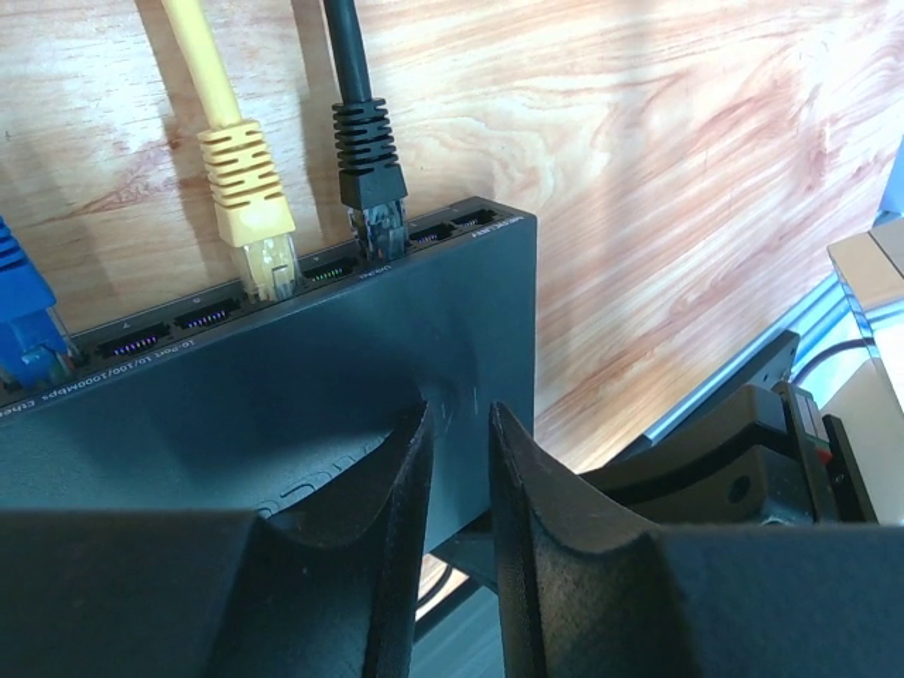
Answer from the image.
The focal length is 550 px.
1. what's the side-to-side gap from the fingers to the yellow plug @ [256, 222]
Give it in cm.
left 3.9 centimetres
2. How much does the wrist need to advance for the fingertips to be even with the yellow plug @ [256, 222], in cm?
about 0.6 centimetres
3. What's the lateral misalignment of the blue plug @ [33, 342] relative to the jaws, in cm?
left 6.9 centimetres
